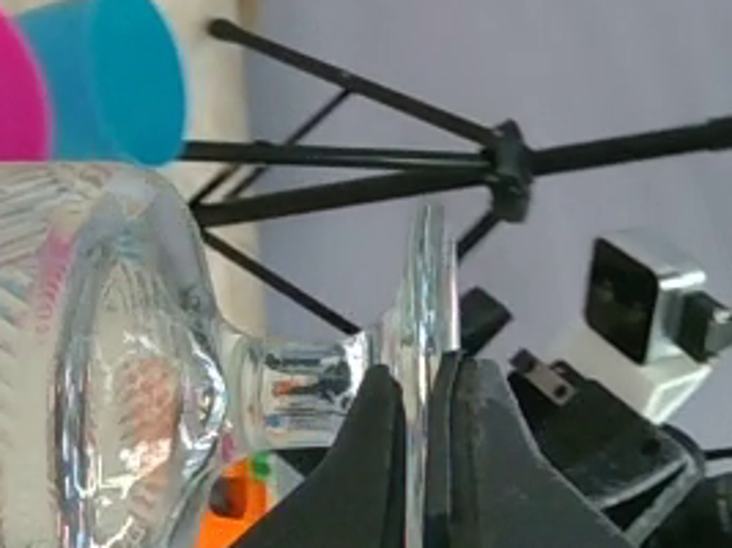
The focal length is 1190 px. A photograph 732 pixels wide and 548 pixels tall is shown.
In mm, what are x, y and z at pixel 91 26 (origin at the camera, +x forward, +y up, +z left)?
(509, 106, 116)

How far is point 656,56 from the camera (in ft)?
3.223

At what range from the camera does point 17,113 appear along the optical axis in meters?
0.452

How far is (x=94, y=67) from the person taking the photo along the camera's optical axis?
52.4 cm

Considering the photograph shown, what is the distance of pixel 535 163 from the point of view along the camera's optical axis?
30.21 inches

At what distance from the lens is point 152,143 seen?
1.794 ft

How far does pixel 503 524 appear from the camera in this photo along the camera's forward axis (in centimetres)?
9.1

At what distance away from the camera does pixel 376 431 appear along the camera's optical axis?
0.375ft

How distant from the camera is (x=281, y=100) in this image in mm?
1087

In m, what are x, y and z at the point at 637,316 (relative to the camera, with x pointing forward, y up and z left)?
(0.444, -0.016, -0.103)

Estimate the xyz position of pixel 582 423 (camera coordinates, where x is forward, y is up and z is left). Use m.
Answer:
(0.430, -0.054, -0.079)

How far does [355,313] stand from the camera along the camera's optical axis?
1.049 m
